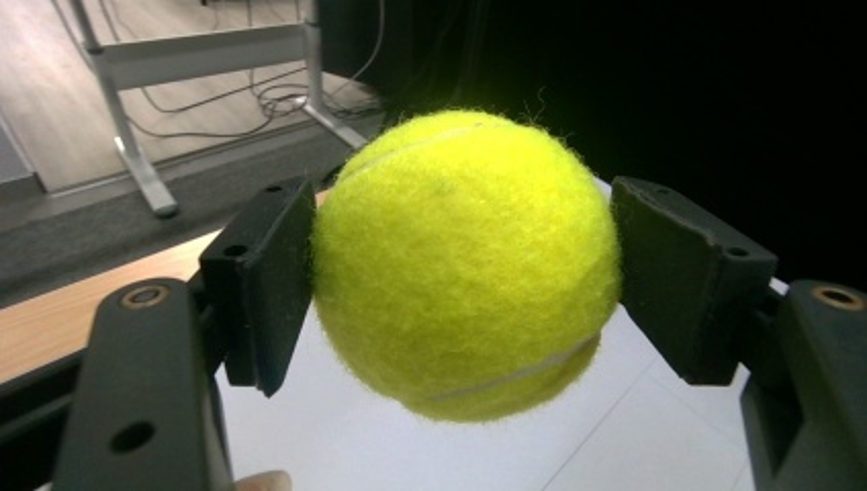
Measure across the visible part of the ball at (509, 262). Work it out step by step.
Physical size ≈ 6.9 cm
Endpoints: (316, 274), (618, 256)
Size in the image = √((618 - 316)² + (274 - 256)²) = 303 px
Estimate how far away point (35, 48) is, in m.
2.250
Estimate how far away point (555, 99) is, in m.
1.493
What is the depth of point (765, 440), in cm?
6.9
